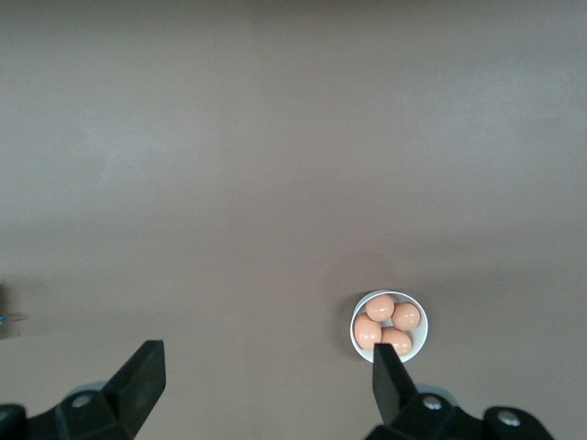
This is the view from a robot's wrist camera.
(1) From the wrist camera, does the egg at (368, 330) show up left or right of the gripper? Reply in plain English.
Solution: With the gripper as reference, the egg at (368, 330) sits to the right.
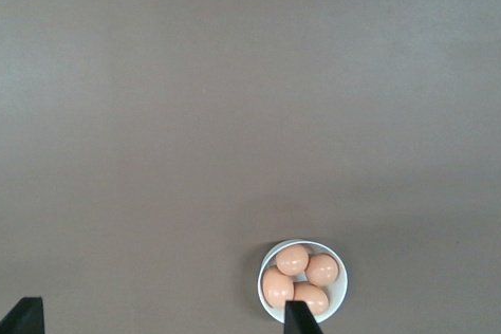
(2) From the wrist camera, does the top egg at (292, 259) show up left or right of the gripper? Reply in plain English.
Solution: With the gripper as reference, the top egg at (292, 259) sits to the right.
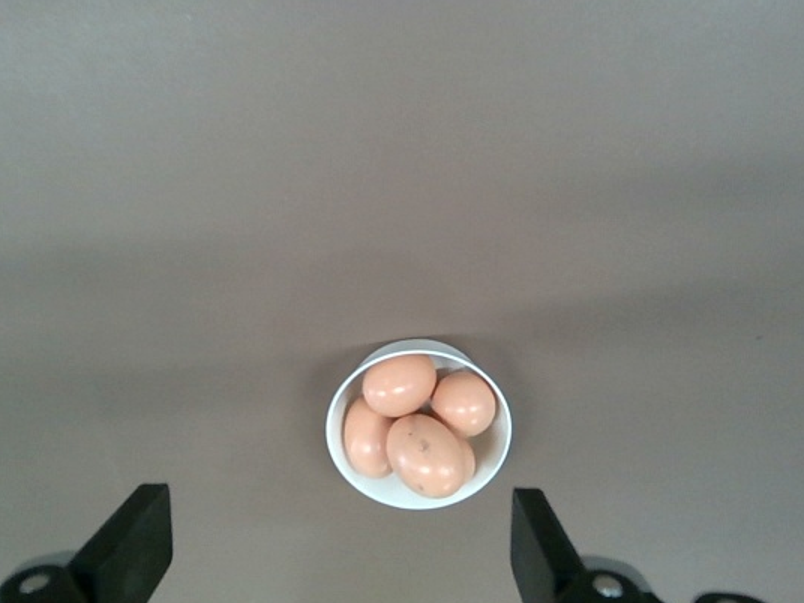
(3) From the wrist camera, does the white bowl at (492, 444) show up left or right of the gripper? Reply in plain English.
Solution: With the gripper as reference, the white bowl at (492, 444) sits to the right.
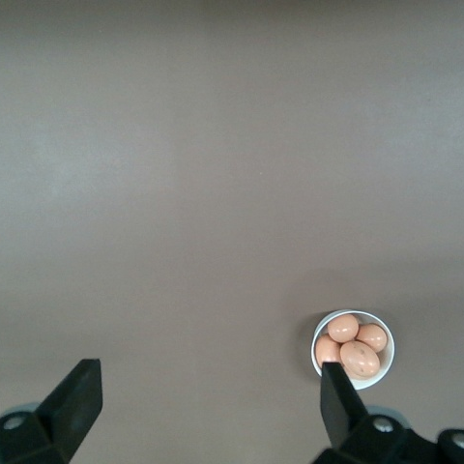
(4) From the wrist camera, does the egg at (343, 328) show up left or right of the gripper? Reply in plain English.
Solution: With the gripper as reference, the egg at (343, 328) sits to the right.
